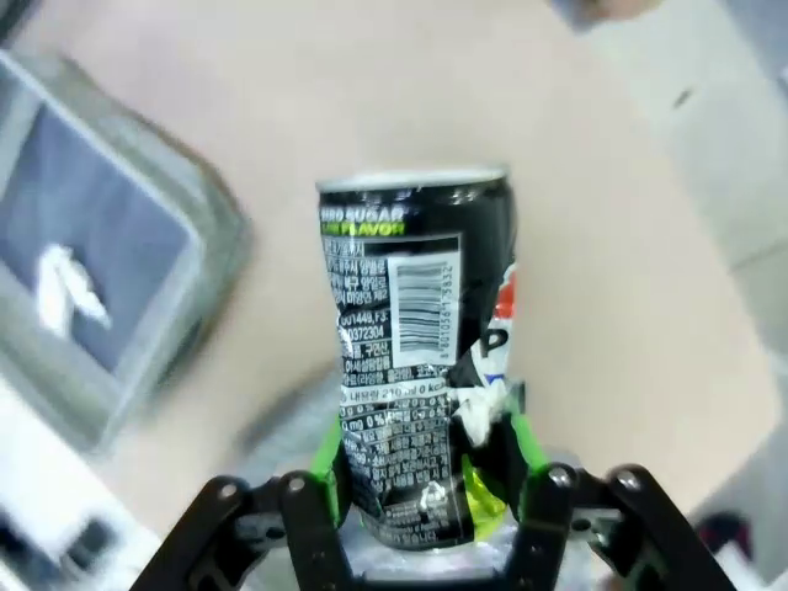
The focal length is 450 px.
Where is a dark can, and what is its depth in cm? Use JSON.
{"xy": [420, 243], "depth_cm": 10.1}
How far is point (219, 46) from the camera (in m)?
0.273
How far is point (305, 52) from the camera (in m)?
0.275
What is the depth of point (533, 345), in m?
0.323
